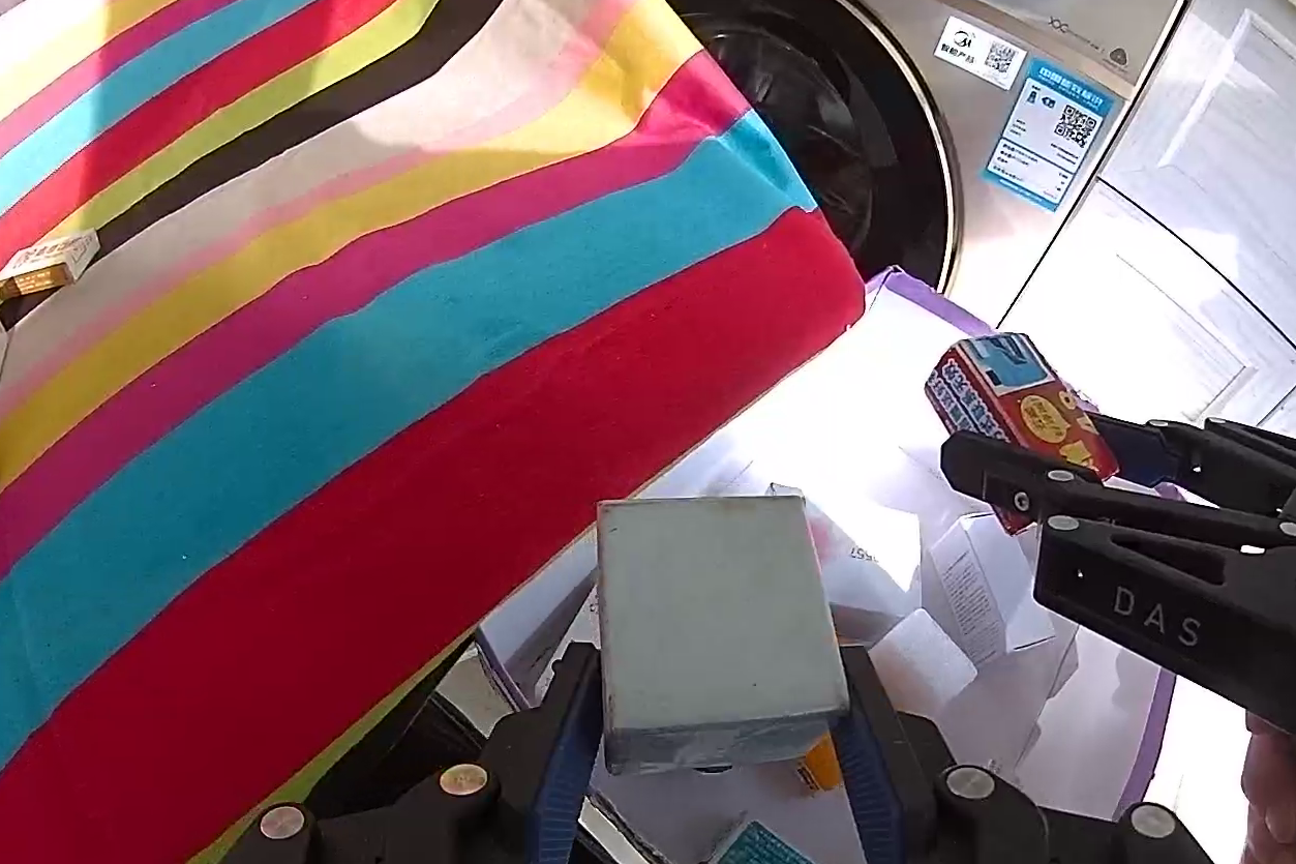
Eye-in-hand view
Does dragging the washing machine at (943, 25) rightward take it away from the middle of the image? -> yes
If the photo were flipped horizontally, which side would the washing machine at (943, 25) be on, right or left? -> left
